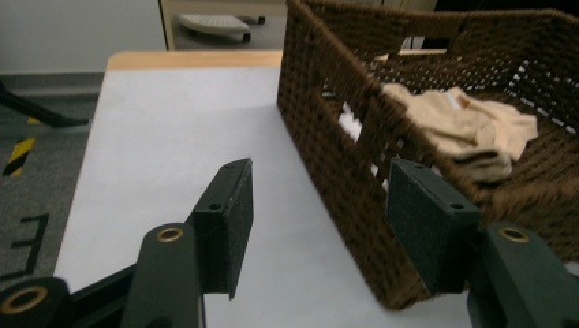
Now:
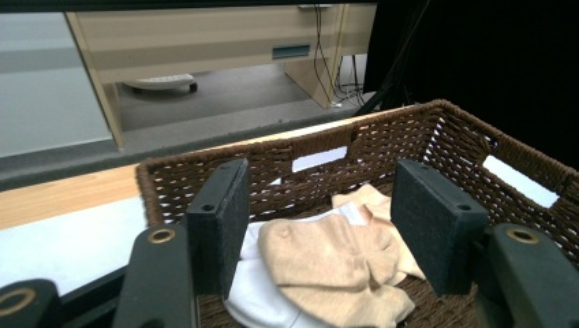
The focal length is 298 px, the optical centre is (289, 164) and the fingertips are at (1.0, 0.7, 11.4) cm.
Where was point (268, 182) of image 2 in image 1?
[377, 55]
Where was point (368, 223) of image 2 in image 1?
[463, 109]
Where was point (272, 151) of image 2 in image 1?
[391, 20]
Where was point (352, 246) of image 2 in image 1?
[456, 115]
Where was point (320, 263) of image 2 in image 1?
[431, 115]
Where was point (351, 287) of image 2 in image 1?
[460, 136]
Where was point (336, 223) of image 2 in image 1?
[441, 96]
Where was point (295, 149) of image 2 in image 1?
[411, 24]
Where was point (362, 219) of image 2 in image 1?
[458, 106]
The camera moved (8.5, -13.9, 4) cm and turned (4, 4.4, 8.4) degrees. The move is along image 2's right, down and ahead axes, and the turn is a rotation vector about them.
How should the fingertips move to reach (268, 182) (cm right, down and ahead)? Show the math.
In image 1: (377, 55)
Lens distortion: small
Corrected for the turn = (377, 55) rotated by (-4, -4.4, -8.4) degrees = (336, 70)
Shift in y = 70 - 182 = -112 px
Pixels from centre = 70 - 164 = -94 px
Depth = (focal length * move down - pixels from centre * move ahead) / shift = (298 * (-13.9) - (-94) * 4) / (-112) = (-4142.2 - (-376)) / (-112) = -3766.2 / (-112) = 33.6 cm
Right of the camera = (x - centre x) * depth / focal length = (268 - 289) * 33.6 / 298 = -2.4 cm
Down from the camera = (y - centre y) * depth / focal length = (182 - 164) * 33.6 / 298 = 2.0 cm
Offset = (right, down, depth) - fingertips = (-2.4, 2.0, 33.6) - (1.0, 0.7, 11.4) = (-3.4, 1.3, 22.2) cm
Between the fingers? no
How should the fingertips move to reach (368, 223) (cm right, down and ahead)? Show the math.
In image 1: (463, 109)
Lens distortion: small
Corrected for the turn = (463, 109) rotated by (-4, -4.4, -8.4) degrees = (424, 110)
Shift in y = 110 - 223 = -113 px
Pixels from centre = 110 - 164 = -54 px
Depth = (focal length * move down - pixels from centre * move ahead) / shift = (298 * (-13.9) - (-54) * 4) / (-113) = (-4142.2 - (-216)) / (-113) = -3926.2 / (-113) = 34.7 cm
Right of the camera = (x - centre x) * depth / focal length = (368 - 289) * 34.7 / 298 = 9.2 cm
Down from the camera = (y - centre y) * depth / focal length = (223 - 164) * 34.7 / 298 = 6.9 cm
Offset = (right, down, depth) - fingertips = (9.2, 6.9, 34.7) - (1.0, 0.7, 11.4) = (8.2, 6.2, 23.3) cm
Between the fingers? no
